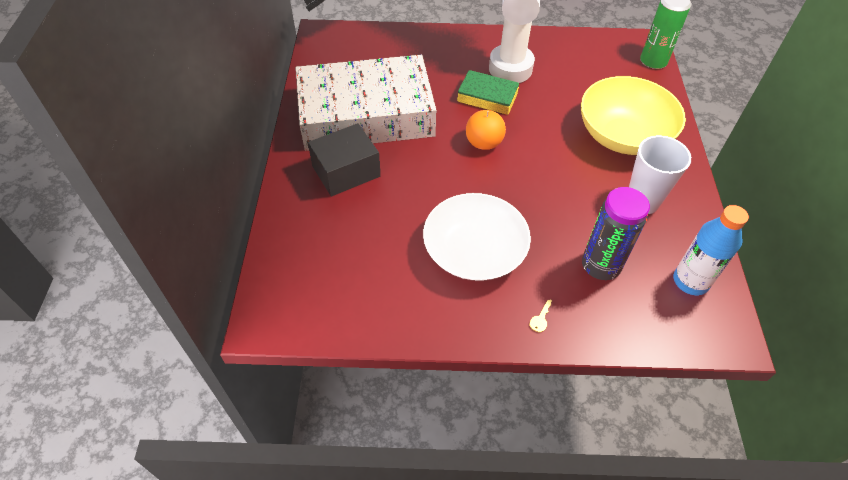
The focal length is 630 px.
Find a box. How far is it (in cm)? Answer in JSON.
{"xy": [344, 159], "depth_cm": 97.9}
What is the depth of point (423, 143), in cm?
108.2
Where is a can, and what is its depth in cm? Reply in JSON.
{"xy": [664, 32], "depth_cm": 113.6}
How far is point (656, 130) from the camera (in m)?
1.093
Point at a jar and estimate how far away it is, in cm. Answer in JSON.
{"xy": [615, 233], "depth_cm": 82.8}
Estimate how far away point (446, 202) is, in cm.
96.1
